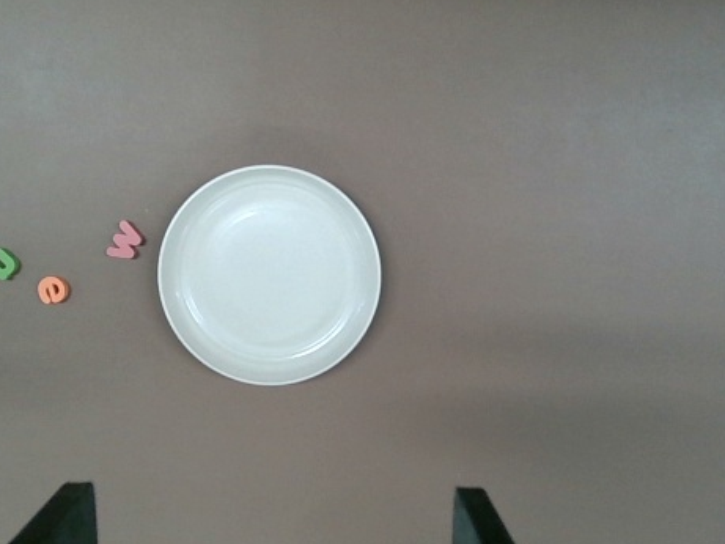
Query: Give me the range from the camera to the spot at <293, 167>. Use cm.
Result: 55.6 cm
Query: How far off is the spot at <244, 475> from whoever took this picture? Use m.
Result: 0.594 m
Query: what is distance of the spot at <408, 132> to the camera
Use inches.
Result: 21.9 in
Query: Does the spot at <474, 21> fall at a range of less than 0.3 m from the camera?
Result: no
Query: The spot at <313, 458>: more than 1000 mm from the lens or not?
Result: no
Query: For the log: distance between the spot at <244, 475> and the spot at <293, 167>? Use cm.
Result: 30.5 cm
